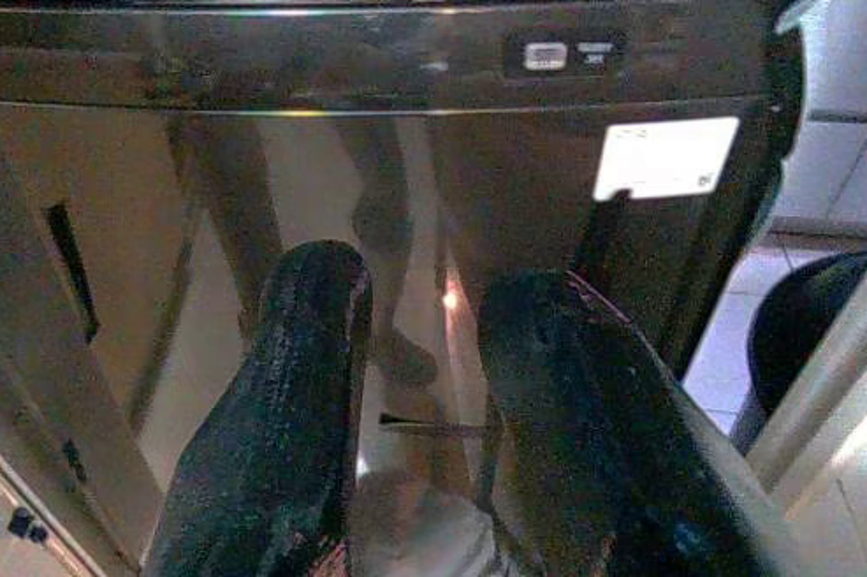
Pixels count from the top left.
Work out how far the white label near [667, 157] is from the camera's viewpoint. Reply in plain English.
Close to 315 millimetres.

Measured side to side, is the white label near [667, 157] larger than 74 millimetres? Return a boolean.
False

